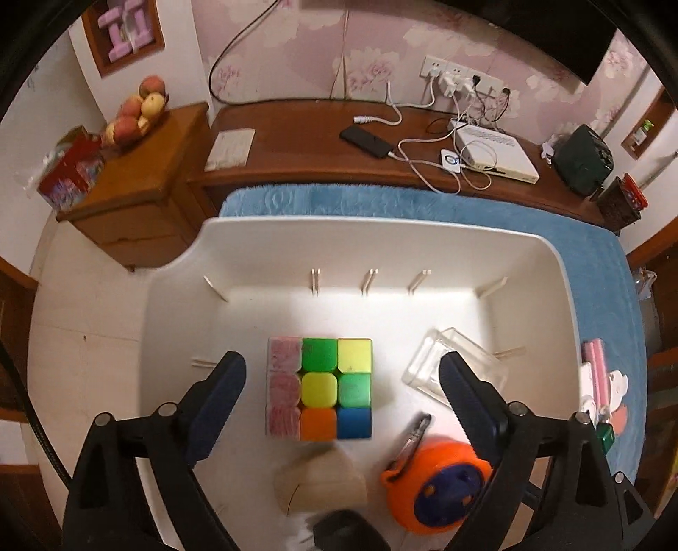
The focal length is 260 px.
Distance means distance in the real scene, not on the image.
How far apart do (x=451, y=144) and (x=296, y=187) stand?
0.724 metres

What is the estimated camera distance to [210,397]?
0.244 ft

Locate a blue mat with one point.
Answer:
[593, 263]

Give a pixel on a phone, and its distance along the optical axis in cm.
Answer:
[367, 142], 66.4 cm

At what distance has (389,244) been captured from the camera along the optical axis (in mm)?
139

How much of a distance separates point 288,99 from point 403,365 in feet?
3.112

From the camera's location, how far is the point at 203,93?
1.912ft

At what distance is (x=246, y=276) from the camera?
167 millimetres

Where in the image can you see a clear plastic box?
[429,365]

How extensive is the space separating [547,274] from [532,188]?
0.852 m

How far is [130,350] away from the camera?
75.2 cm

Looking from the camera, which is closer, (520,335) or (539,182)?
(520,335)

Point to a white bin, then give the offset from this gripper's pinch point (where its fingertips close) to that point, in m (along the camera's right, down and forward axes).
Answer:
[424, 237], offset (0.045, -0.059, 0.002)

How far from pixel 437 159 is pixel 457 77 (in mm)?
369

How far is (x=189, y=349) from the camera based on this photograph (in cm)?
13.1

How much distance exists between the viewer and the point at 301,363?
120 millimetres

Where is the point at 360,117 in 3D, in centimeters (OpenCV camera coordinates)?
(6.7, -53.6, 71.5)

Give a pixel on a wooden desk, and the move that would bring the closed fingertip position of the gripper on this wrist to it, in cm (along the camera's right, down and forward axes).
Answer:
(305, 119), offset (-11.0, -56.1, 57.8)

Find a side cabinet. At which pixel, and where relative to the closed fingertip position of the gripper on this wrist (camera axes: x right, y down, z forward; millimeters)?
[136, 182], offset (-493, -279, 320)

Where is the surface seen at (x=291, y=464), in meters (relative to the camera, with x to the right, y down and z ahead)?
(-0.034, 0.127, 0.148)

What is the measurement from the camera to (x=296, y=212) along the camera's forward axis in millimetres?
218

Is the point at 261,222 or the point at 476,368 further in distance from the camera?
the point at 476,368

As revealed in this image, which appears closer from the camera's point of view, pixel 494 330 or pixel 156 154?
pixel 494 330
